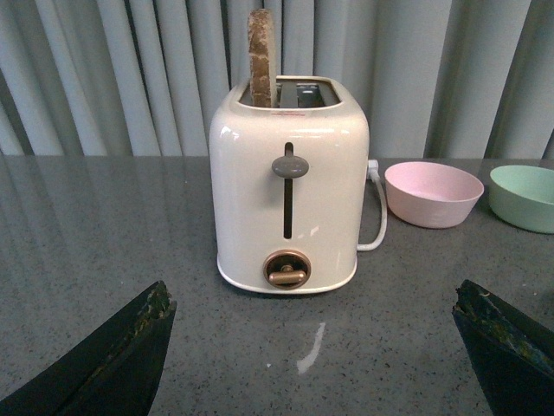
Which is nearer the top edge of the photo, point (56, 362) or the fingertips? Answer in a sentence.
The fingertips are nearer the top of the photo than point (56, 362).
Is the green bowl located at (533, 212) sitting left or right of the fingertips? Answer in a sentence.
The green bowl located at (533, 212) is positioned to the gripper's right.
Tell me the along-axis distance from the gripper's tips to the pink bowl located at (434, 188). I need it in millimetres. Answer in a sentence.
Counting only the direction the gripper points, the pink bowl located at (434, 188) is ahead of the jaw tips by 356 millimetres.
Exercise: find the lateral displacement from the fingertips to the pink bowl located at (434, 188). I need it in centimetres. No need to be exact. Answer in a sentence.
Measured sideways from the fingers, the position of the pink bowl located at (434, 188) is 21 centimetres to the right.
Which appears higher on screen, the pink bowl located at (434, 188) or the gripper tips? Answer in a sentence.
In the frame, the pink bowl located at (434, 188) appears higher than the gripper tips.
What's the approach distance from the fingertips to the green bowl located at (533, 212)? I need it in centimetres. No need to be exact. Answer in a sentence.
The approach-axis offset between the TCP and the green bowl located at (533, 212) is 26 centimetres.
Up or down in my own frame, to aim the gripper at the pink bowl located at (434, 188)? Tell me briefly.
The gripper should go down.
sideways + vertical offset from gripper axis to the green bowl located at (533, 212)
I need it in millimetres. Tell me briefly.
You'd move 289 millimetres to the right and 128 millimetres down.
